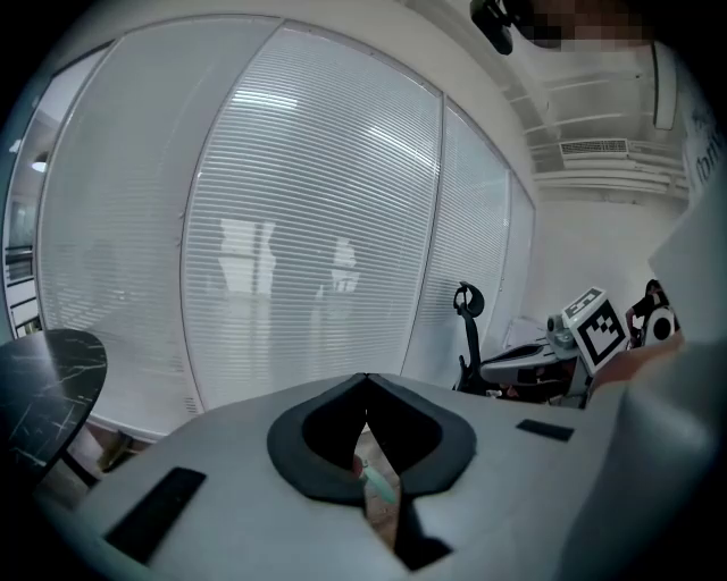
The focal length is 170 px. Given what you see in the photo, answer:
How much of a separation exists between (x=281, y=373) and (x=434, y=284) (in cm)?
97.4

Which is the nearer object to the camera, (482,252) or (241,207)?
(241,207)

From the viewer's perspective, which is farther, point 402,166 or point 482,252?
point 482,252

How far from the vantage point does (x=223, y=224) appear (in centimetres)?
49.4

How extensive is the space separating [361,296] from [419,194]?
631 millimetres

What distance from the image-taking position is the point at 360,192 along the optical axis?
0.696 metres

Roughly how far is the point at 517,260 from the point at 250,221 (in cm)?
251.0

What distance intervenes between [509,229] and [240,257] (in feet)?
7.232

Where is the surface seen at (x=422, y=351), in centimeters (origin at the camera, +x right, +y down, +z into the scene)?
(38.0, 42.4, 110.2)

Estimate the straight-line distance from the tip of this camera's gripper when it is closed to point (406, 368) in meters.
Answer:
1.097

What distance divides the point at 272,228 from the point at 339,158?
406 mm

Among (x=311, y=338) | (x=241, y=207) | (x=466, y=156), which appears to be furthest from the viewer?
(x=466, y=156)

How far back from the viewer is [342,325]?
0.794 metres

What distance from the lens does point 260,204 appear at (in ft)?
1.770

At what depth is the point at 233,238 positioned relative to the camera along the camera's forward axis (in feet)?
1.718

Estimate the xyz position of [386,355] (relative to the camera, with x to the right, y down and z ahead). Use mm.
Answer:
(120, 389, 958)

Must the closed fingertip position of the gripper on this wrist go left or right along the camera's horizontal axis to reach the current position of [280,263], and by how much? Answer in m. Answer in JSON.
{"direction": "left", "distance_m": 0.342}

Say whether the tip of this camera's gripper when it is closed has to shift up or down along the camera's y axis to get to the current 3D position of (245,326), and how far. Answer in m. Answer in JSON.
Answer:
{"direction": "down", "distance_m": 0.097}

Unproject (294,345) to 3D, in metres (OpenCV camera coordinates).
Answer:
(-0.318, 0.252, 0.712)

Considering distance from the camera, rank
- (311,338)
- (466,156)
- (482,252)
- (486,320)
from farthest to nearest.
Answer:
1. (486,320)
2. (482,252)
3. (466,156)
4. (311,338)

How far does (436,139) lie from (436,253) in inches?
28.51

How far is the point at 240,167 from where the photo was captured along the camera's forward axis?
1.537 ft

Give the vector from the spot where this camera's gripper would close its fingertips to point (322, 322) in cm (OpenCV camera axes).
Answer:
(-20.6, 9.8, 63.7)

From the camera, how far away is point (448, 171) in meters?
0.892

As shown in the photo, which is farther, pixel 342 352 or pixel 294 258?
pixel 342 352

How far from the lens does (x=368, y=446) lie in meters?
0.856

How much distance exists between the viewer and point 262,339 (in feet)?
2.117
